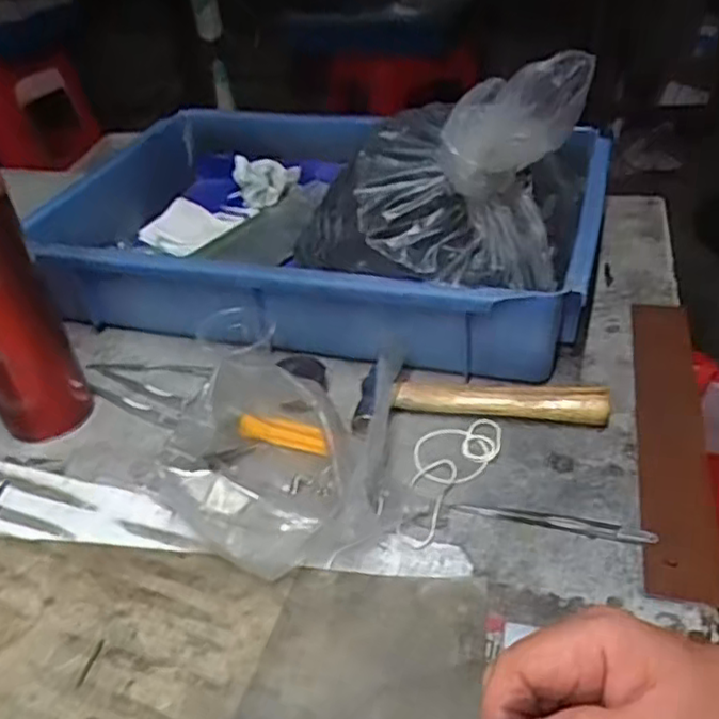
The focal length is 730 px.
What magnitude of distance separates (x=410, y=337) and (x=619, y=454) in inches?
6.01

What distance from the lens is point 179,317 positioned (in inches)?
21.66

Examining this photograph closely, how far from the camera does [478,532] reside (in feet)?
1.31

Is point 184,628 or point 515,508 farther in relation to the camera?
point 515,508

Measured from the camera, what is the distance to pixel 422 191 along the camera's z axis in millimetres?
470

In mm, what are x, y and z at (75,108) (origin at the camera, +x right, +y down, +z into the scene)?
(-862, -762, 2203)

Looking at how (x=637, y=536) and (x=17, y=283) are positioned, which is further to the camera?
(x=17, y=283)

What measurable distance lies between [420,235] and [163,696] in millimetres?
297

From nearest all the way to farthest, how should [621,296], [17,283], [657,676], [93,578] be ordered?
[657,676] < [93,578] < [17,283] < [621,296]

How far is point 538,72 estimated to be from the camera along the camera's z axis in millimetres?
351

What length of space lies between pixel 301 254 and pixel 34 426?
23.0cm

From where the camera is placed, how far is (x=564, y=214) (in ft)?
1.65

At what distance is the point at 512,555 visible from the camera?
384 millimetres

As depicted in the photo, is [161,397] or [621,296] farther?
[621,296]

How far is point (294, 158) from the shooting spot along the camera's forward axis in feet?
2.46

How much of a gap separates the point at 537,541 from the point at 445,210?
210 mm

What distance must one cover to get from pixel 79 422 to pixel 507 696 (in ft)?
1.19

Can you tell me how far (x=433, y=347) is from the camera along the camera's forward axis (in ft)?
1.62

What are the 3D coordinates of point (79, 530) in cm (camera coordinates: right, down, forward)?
(-16.4, 10.0, 42.5)

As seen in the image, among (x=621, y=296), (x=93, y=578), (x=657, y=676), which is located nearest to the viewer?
(x=657, y=676)

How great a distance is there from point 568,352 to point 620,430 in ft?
0.26

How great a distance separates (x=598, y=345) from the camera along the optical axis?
513 millimetres

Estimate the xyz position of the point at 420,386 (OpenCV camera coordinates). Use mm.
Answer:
(40, 18, 475)
